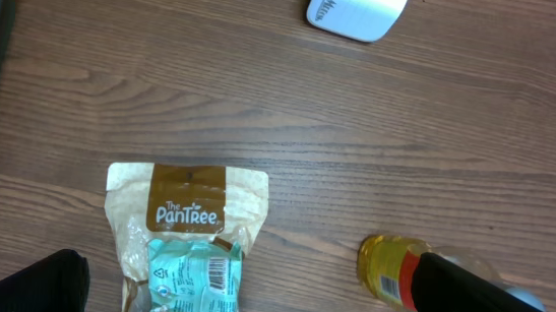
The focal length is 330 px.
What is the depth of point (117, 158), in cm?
33.5
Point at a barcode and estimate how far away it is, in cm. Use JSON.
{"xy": [219, 263], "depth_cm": 27.1}
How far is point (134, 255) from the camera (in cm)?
29.1
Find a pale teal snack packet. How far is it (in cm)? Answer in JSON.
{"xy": [194, 281], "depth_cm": 27.0}
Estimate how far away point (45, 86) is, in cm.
34.0
